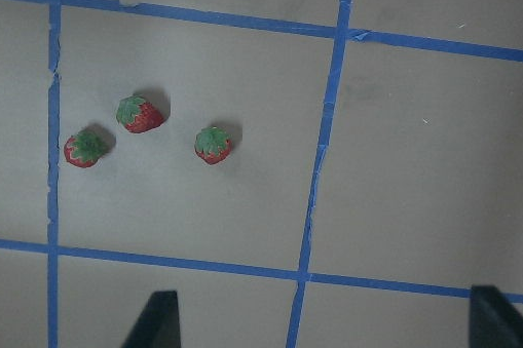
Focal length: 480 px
In camera terms, does the TCP go up or down to point at the strawberry at x=138, y=115? up
My fingers vs the strawberry at x=138, y=115: how far apart, left to right? left 14 centimeters
The strawberry at x=138, y=115: how far in front of the fingers, along the direction the hand points? approximately 24 centimeters
